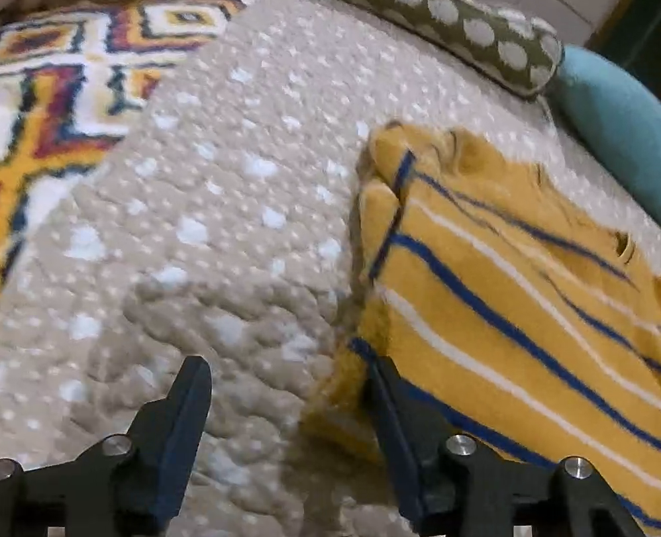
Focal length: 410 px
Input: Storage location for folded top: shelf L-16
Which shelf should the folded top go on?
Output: The folded top should go on shelf L-16.
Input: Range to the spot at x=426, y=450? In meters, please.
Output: 0.079
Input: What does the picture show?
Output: A two-jawed black gripper is at a yellow striped garment lying on a beige quilted cover with white spots.
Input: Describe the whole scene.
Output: A yellow garment with blue and white stripes lies on a beige spotted quilted cover, with a black gripper in the foreground. A green dotted bolster and a teal cushion are at the top right. A colorful geometric-patterned textile is at the top left.
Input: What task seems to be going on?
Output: Folding or picking up clothing
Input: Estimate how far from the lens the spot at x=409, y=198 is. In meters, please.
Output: 0.156
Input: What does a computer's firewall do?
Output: A firewall monitors network traffic and blocks connections that aren't allowed.
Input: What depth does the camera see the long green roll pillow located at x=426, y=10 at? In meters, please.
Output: 0.441
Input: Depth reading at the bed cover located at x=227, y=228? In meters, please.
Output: 0.174
